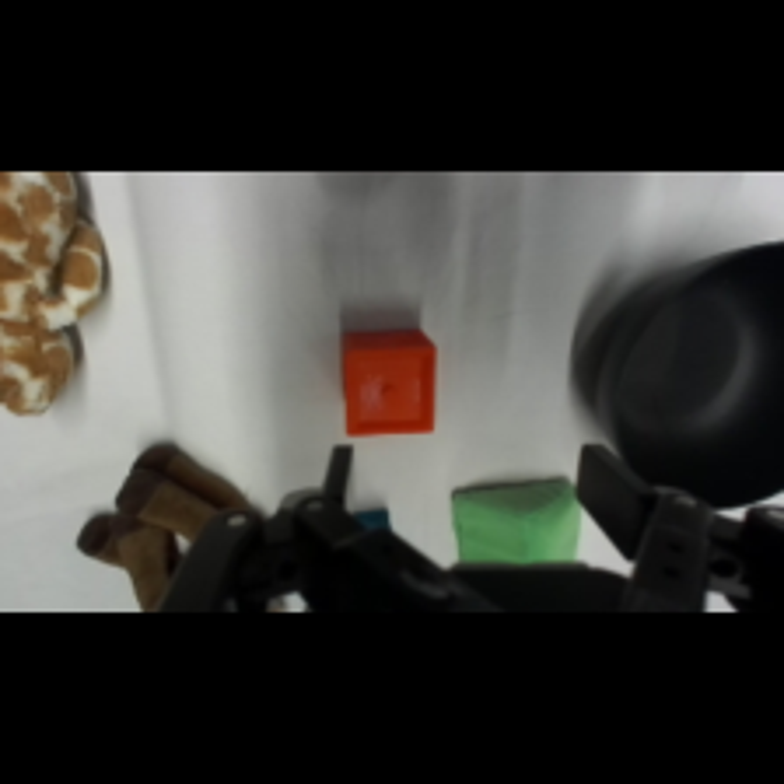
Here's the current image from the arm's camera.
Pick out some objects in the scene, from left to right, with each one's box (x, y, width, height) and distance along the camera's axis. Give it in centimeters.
- giraffe plush toy: [0, 172, 105, 244], 23.7 cm
- brown plush toy: [77, 444, 171, 168], 27.1 cm
- red cube: [343, 329, 95, 109], 25.3 cm
- green block: [452, 480, 129, 84], 31.3 cm
- black bowl: [592, 245, 192, 263], 31.8 cm

